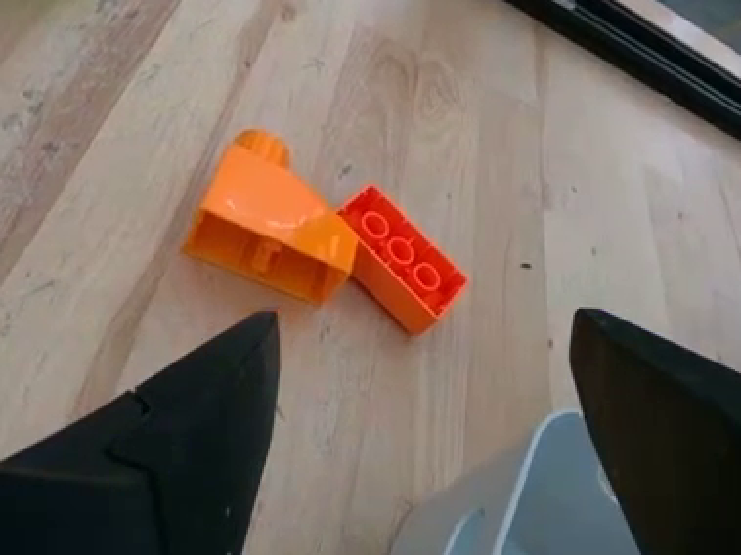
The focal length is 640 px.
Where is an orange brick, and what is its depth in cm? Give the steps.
Location: (266, 223)
Endpoints: (210, 187), (357, 247)
Apparent size = √((357 - 210)² + (247 - 187)²) = 159 px
Actual size ≈ 6.2 cm
Depth = focal length · actual size / apparent size = 640 · 6.2 / 159 = 25.0 cm
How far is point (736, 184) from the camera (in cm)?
52.4
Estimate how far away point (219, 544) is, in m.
0.076
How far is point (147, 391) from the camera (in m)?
0.074
